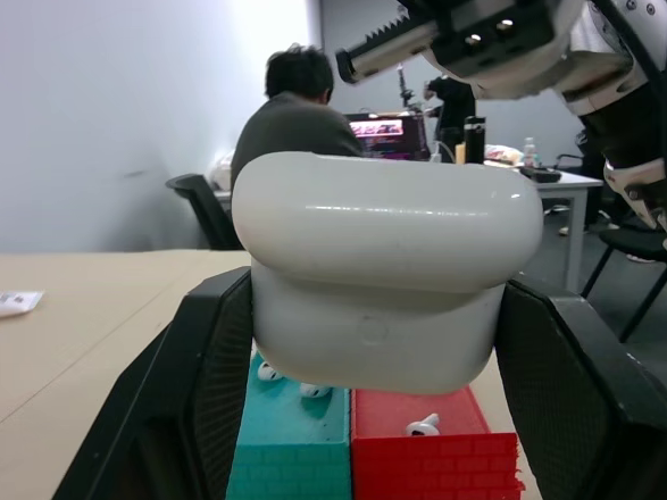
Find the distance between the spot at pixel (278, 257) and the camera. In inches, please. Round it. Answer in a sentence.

In camera coordinates, the spot at pixel (278, 257) has a depth of 3 inches.

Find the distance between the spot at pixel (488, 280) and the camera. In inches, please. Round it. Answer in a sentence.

In camera coordinates, the spot at pixel (488, 280) has a depth of 3 inches.

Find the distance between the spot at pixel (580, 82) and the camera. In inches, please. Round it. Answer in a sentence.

In camera coordinates, the spot at pixel (580, 82) has a depth of 9 inches.

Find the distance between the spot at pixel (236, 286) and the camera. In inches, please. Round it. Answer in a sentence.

In camera coordinates, the spot at pixel (236, 286) has a depth of 3 inches.

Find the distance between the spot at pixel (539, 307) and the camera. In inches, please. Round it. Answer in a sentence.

In camera coordinates, the spot at pixel (539, 307) has a depth of 3 inches.

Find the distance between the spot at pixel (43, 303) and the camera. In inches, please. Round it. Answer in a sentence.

In camera coordinates, the spot at pixel (43, 303) has a depth of 20 inches.

